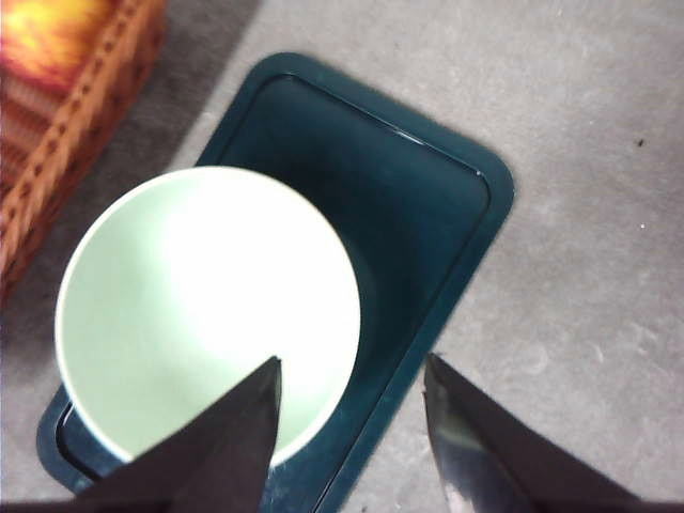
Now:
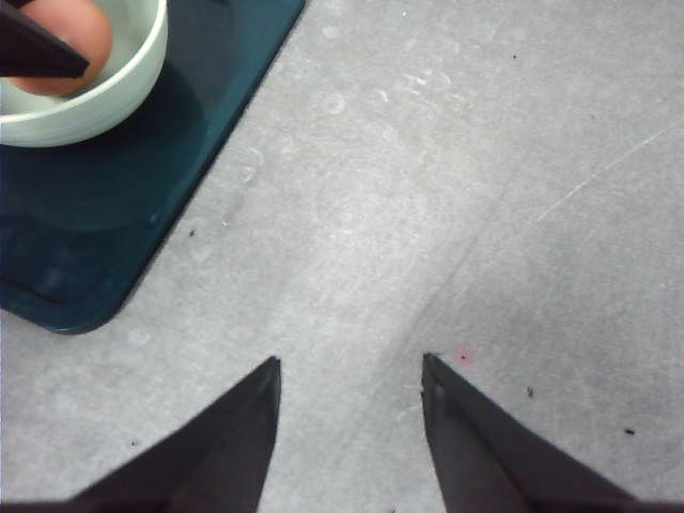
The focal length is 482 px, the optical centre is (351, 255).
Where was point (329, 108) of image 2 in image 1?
[527, 365]
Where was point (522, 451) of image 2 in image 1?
on the gripper
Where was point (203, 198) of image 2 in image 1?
[377, 470]
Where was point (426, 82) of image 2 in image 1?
[659, 337]
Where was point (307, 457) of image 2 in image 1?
out of view
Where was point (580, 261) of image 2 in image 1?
out of view
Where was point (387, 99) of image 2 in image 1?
[602, 359]
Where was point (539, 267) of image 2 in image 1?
out of view
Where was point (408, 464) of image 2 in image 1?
out of view
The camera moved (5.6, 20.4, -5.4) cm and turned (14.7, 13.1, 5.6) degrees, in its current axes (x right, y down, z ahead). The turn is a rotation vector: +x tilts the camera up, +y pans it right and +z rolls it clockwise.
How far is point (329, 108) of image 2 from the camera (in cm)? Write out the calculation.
In image 1: (527, 365)
Lens distortion: small
With the camera's turn undone = (527, 365) rotated by (-14.7, -13.1, -5.6) degrees = (436, 482)
Disparity in y = 482 - 108 = 374 px
Pixels from centre = 482 - 255 = 227 px
Depth = (focal length * move down - pixels from centre * move ahead) / disparity = (482 * 20.4 - 227 * (-5.4)) / 374 = (9832.8 - (-1225.8)) / 374 = 11058.6 / 374 = 29.6 cm
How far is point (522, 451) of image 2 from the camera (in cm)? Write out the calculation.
In image 1: it moves with the camera, so can't triangulate
Depth ~ 7.9 cm
